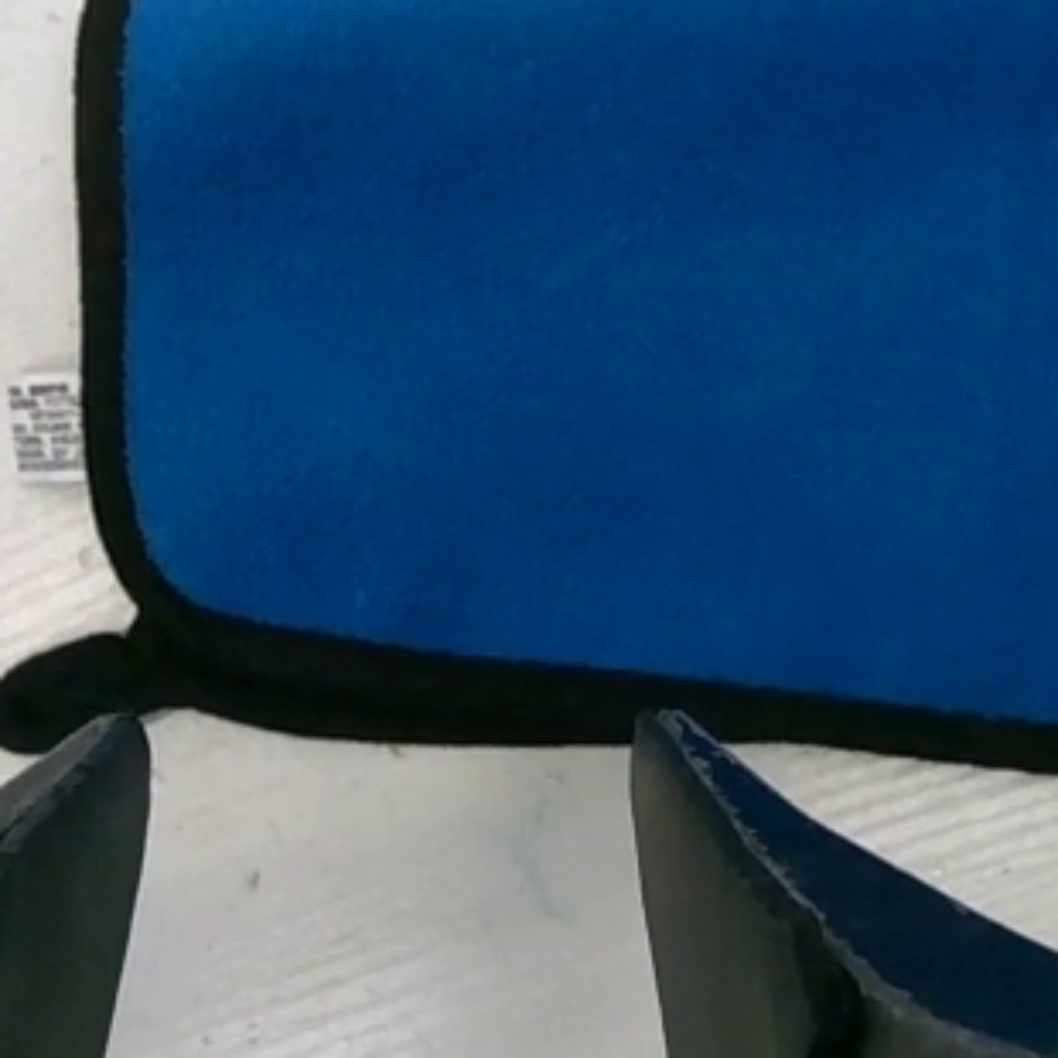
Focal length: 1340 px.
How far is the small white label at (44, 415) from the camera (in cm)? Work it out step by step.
Physical size ≈ 2.1 cm
Edges: (42, 373), (48, 482)
Size in pixels = √((48 − 42)² + (482 − 373)²) = 109 px
Depth = focal length × physical size ÷ size in pixels = 1340 × 2.1 ÷ 109 = 25.8 cm
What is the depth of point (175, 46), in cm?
22.6
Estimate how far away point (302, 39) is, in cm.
22.2
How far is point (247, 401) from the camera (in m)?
0.233
